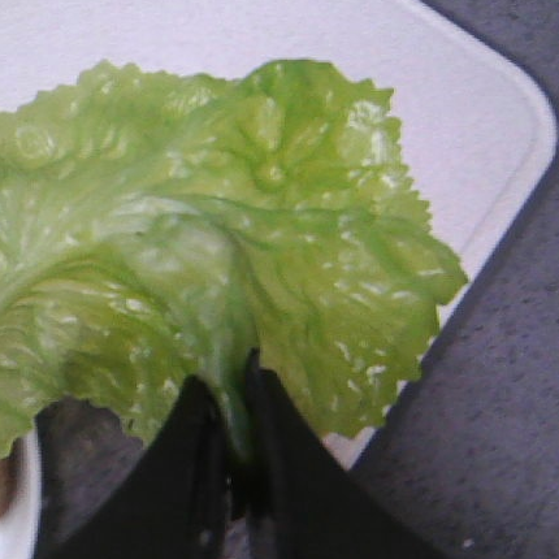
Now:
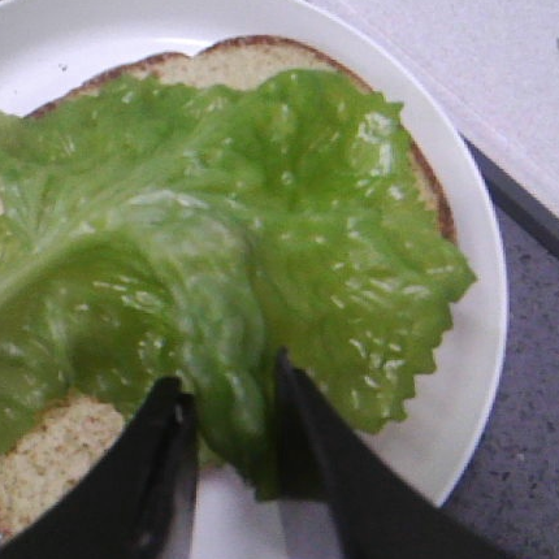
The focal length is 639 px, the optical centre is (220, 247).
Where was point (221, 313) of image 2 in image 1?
moved
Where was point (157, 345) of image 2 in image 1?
moved
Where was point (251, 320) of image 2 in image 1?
moved
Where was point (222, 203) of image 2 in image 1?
moved
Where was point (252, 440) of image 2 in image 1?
moved
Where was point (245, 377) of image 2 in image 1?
moved
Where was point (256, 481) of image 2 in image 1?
moved
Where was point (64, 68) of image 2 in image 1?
out of view
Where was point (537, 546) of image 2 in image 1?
out of view
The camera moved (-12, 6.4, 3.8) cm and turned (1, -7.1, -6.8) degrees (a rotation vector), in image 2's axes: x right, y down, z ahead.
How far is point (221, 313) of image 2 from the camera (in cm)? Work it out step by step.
Same point in image 1: it moved, so can't triangulate
Depth ≈ 11.3 cm
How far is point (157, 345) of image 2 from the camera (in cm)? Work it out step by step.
Same point in image 1: it moved, so can't triangulate
Depth ≈ 13.2 cm
